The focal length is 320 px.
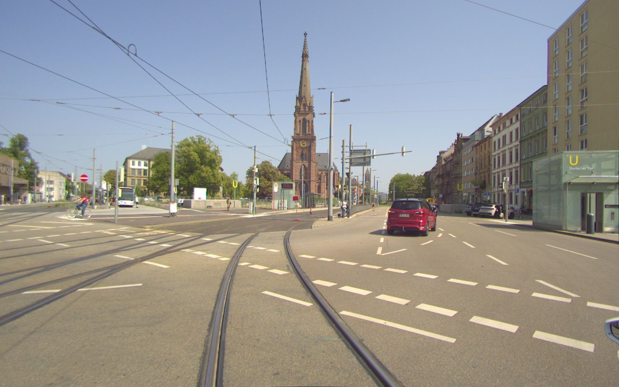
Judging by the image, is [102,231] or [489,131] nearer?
[102,231]

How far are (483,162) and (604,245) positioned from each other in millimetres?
65544

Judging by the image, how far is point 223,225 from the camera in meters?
16.0

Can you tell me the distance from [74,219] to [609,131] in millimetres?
43924

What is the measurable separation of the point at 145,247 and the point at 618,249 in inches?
557

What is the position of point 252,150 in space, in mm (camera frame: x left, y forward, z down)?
(6577, 35427, -4816)

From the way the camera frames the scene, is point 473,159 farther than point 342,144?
Yes

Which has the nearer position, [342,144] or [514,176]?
[342,144]

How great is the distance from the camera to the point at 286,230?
46.2ft

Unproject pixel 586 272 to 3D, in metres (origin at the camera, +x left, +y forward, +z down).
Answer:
(-5.70, 6.58, 1.52)

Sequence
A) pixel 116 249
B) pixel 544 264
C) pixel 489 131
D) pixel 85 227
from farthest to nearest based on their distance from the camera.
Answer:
pixel 489 131 → pixel 85 227 → pixel 116 249 → pixel 544 264

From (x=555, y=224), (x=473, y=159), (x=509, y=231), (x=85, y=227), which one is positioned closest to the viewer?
(x=85, y=227)

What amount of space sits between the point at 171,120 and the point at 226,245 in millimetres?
20905

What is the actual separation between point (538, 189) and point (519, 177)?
36.9 m

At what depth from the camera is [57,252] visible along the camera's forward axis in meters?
7.99

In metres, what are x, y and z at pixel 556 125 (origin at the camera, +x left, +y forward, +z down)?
(-31.44, 40.85, -8.74)

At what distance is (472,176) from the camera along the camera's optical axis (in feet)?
243

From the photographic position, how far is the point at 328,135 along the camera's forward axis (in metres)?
23.1

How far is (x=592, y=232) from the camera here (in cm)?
1439

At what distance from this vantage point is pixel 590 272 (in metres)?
6.39

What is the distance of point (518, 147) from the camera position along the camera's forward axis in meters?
51.3

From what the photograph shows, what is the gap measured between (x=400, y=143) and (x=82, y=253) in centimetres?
2595

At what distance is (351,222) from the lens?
1861cm
